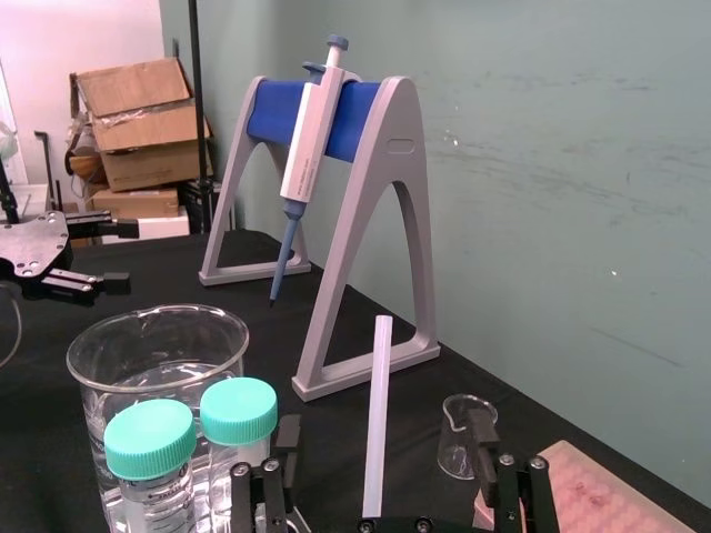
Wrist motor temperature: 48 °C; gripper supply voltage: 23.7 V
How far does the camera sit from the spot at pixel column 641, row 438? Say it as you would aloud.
sixty centimetres

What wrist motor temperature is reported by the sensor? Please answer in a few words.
48 °C

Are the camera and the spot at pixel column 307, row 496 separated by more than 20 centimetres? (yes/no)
yes

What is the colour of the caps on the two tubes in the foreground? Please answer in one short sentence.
The caps are turquoise.

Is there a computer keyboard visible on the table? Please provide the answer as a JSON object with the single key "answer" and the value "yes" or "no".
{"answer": "no"}

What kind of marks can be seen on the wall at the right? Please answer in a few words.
Scuffs and small chips

